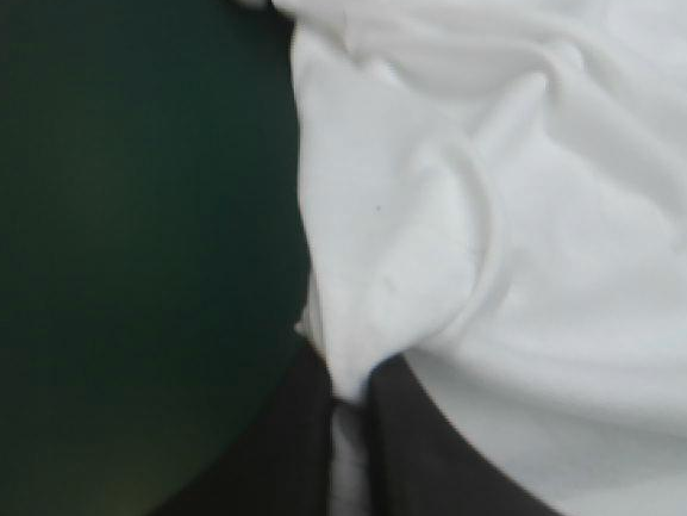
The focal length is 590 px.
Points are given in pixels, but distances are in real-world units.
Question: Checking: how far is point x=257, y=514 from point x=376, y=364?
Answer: Approximately 4.3cm

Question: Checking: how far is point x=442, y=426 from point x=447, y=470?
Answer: Approximately 1.2cm

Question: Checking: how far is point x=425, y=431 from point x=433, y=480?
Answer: Approximately 1.2cm

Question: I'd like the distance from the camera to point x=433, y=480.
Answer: Approximately 7.1cm

